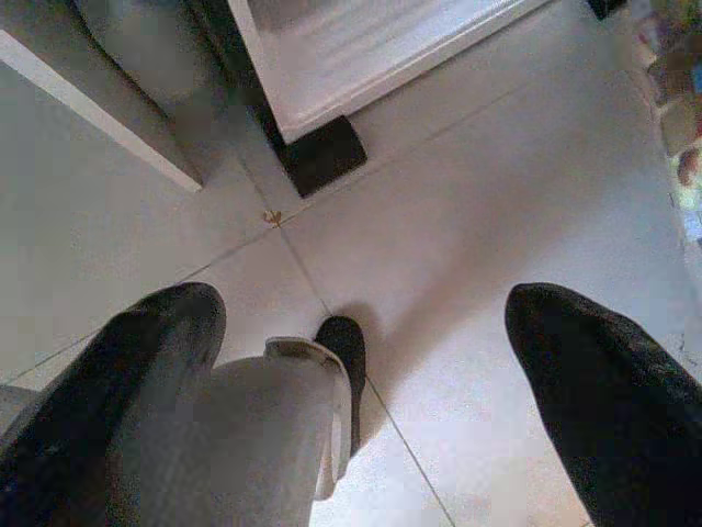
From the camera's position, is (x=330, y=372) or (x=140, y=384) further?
(x=330, y=372)

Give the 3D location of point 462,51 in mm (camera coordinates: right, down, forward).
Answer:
(149, -278, 595)

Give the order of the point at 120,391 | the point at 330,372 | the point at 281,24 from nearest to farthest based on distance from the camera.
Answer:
the point at 120,391
the point at 330,372
the point at 281,24

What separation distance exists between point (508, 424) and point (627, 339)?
1.901 feet

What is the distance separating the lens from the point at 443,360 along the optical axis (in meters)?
0.596

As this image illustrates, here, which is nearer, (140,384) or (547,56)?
(140,384)

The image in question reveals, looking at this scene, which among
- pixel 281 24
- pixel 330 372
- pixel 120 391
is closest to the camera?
pixel 120 391

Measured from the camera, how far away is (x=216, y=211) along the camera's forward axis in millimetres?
603

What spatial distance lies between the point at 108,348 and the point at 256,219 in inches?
21.42

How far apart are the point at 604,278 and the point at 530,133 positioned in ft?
0.723

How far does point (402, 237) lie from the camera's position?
1.961ft

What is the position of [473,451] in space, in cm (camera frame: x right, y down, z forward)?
(16.1, 25.6, 58.7)

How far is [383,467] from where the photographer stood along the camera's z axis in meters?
0.591

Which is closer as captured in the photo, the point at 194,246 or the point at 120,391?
the point at 120,391

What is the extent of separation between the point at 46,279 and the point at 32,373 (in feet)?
0.426

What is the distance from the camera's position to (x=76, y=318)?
1.981 feet

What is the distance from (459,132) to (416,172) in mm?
80

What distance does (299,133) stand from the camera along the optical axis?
54.6cm

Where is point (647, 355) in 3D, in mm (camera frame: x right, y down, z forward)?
(44, 14, 66)

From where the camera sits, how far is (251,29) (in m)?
0.330

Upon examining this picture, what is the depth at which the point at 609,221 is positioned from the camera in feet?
1.973

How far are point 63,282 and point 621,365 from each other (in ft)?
2.281

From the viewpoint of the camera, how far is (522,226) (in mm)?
595
